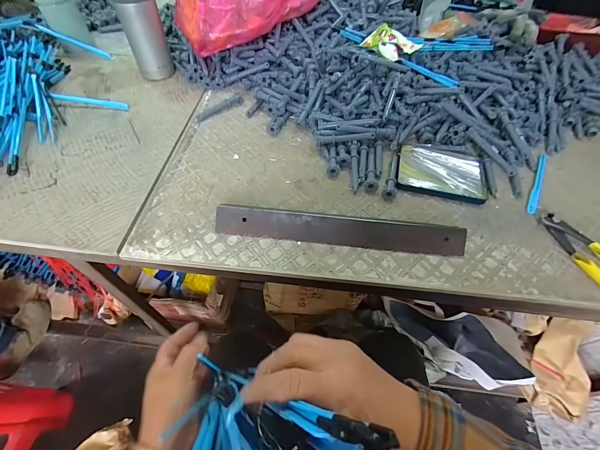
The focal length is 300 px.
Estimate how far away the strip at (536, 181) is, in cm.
45.2
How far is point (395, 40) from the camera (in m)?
0.534
